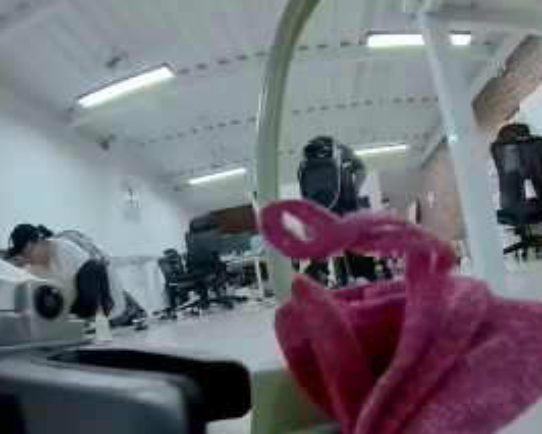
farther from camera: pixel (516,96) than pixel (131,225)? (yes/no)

No

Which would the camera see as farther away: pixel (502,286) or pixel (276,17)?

Pixel (276,17)

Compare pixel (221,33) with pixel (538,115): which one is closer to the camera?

Pixel (538,115)

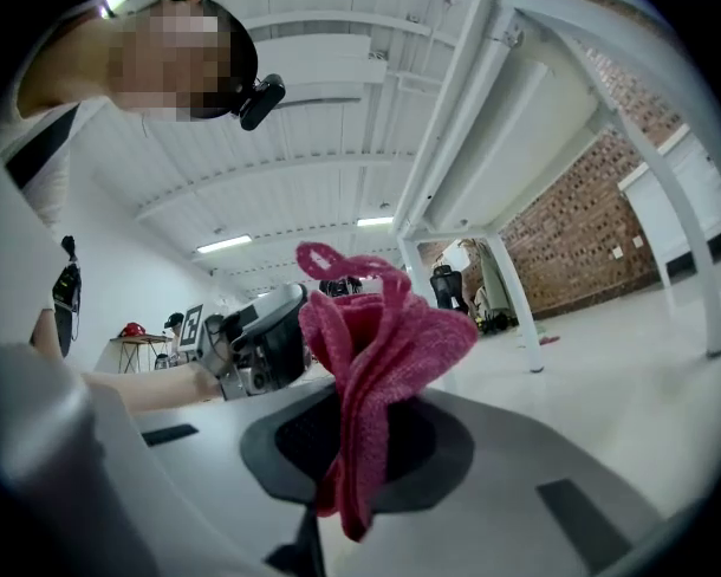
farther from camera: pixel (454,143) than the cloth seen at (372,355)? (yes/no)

Yes

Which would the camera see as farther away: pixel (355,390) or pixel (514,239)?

Pixel (514,239)

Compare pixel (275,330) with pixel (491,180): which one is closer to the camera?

Pixel (275,330)

